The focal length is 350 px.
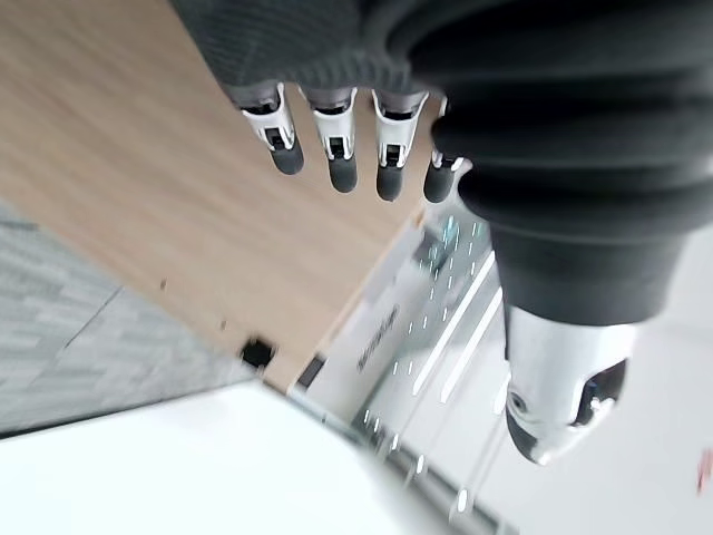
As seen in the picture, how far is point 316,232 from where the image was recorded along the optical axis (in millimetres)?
467

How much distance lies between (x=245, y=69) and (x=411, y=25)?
0.066 meters

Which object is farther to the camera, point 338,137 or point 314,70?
point 338,137

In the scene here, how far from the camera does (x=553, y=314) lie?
0.432ft

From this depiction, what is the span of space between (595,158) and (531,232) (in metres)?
0.029

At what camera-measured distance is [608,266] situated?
0.332 feet

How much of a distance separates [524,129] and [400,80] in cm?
2.9

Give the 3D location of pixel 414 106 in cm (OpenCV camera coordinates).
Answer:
(2.7, -9.4, 18.3)

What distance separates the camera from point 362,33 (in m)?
0.068

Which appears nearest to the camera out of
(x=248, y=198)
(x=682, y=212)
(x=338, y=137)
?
(x=682, y=212)

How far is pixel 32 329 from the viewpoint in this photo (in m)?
1.157

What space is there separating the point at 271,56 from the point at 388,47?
4.5 cm

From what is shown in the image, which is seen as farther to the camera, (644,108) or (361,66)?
(361,66)

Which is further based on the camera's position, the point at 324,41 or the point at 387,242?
the point at 387,242

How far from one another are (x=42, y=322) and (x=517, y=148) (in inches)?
61.78

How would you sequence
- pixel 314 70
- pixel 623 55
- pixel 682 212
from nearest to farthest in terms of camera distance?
pixel 623 55
pixel 682 212
pixel 314 70

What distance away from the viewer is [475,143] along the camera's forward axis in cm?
6.8

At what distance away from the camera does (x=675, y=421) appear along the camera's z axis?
1.844m

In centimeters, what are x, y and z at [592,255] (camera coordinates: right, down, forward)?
(6.5, -0.9, 10.0)

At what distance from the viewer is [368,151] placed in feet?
1.568

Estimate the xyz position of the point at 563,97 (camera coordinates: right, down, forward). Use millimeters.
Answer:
(34, -33, 61)

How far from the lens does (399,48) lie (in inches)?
2.59
